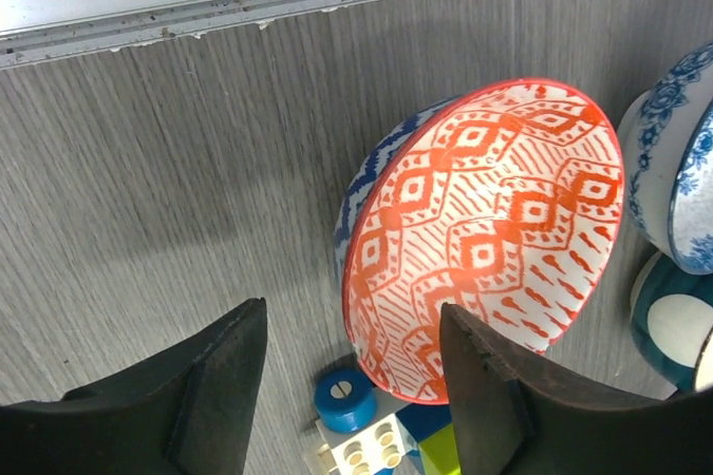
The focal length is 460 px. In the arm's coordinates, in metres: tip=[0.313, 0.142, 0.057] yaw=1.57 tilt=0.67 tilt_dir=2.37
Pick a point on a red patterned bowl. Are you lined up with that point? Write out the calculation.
Red patterned bowl: at (485, 234)
Where the gripper would land if lowered straight down: (301, 263)
Gap right in the picture ≈ 0.080 m
Gap up in the picture ≈ 0.003 m
Picture right, in the arm's axes = (cos(yaw), sin(yaw)) = (cos(1.57), sin(1.57)) = (0.001, 1.000)
Picture up, in the arm's axes = (-sin(yaw), cos(yaw)) = (-1.000, 0.001)
Move = gap right × picture right + gap up × picture up = 0.080 × (0.001, 1.000) + 0.003 × (-1.000, 0.001) = (-0.003, 0.080) m
Target = tip + move = (0.313, 0.142) + (-0.003, 0.080) = (0.310, 0.222) m
Length of the move = √((-0.003)² + 0.080²) = 0.080 m
Lined up (within 0.02 m)? 0.080 ≥ 0.02, so no
